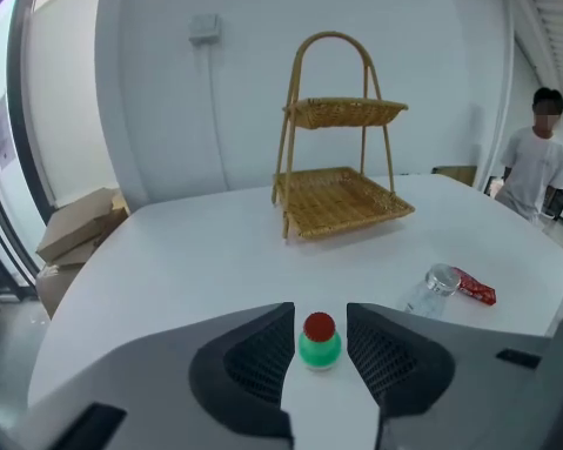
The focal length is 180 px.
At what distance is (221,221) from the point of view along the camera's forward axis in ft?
1.346

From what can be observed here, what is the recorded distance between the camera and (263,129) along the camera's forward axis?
21.41 inches

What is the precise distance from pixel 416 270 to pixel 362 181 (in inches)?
10.19

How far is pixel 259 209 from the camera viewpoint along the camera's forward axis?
434 mm

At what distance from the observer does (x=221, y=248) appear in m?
0.330

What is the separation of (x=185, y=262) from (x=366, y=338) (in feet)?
1.046

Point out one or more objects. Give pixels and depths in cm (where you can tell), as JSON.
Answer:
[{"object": "two-tier basket", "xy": [341, 200], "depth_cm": 37.8}, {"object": "red cap", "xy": [319, 326]}, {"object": "glossy red packet", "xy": [477, 290], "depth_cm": 14.3}]

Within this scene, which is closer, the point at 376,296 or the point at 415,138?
the point at 376,296

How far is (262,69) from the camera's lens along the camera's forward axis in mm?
443

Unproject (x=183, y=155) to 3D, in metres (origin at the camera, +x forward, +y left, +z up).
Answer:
(0.544, 0.326, 0.220)

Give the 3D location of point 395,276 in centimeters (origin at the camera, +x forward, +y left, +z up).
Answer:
(22.3, -16.6, -8.0)

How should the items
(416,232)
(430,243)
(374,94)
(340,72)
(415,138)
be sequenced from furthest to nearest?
(415,138), (374,94), (340,72), (416,232), (430,243)

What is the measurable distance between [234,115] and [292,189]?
0.320m

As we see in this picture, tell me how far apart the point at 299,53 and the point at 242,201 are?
0.362 metres

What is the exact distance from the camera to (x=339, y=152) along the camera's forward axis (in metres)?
0.618

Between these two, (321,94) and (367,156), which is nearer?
(321,94)

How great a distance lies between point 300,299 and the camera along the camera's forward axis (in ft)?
0.738

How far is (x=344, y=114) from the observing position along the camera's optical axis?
0.200 metres
